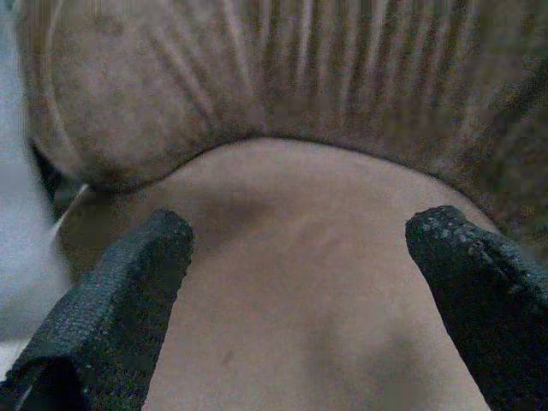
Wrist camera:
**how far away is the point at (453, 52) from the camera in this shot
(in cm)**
42.8

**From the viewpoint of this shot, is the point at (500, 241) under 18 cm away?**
yep

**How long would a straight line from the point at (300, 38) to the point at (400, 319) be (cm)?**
38.7

